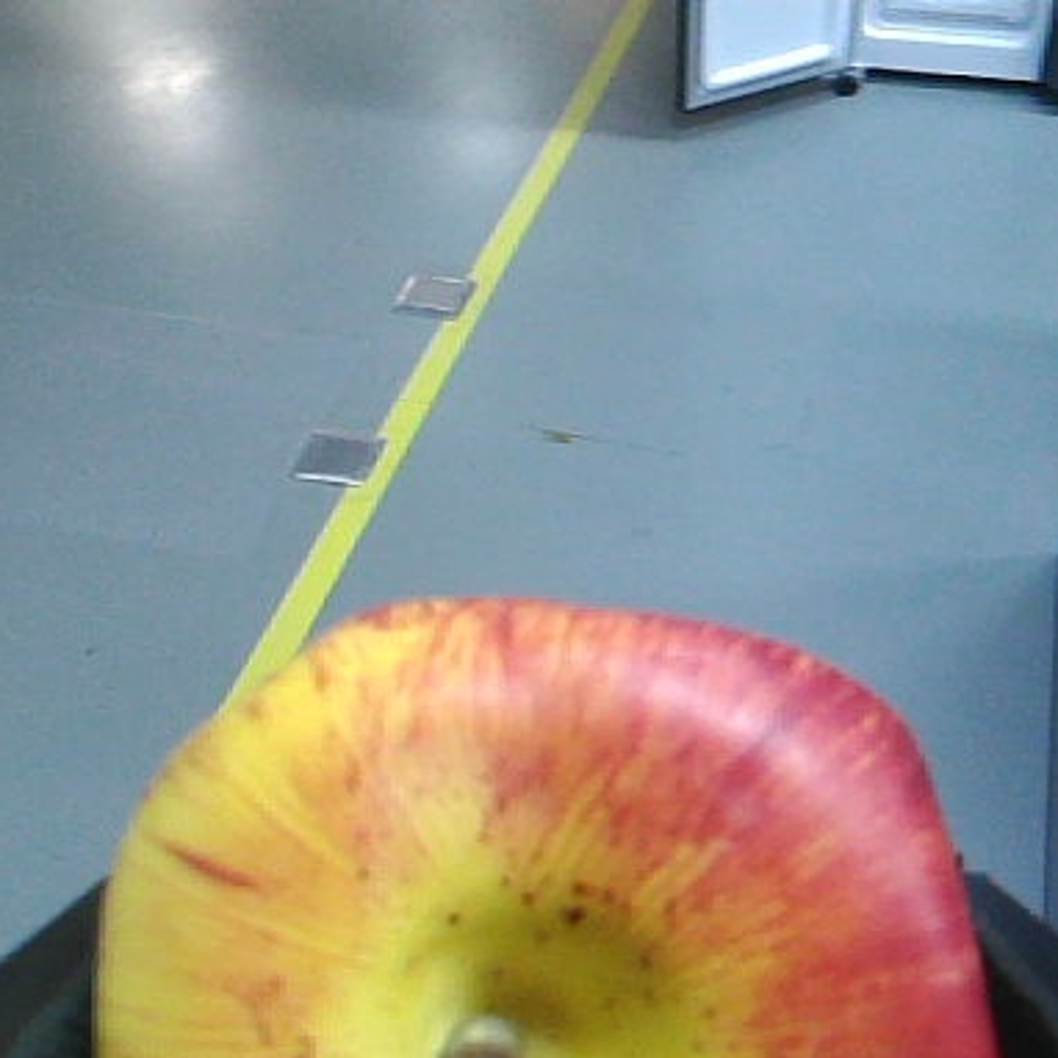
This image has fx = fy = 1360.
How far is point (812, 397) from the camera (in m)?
2.067
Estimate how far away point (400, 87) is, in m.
2.843
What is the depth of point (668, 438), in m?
2.011
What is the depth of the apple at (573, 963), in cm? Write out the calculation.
True size ≈ 6.3 cm
Edges: (101, 963), (979, 963)
Apparent size = 979 - 101 = 878 px
Depth = focal length × true size / apparent size = 1360 × 6.3 / 878 = 9.8 cm
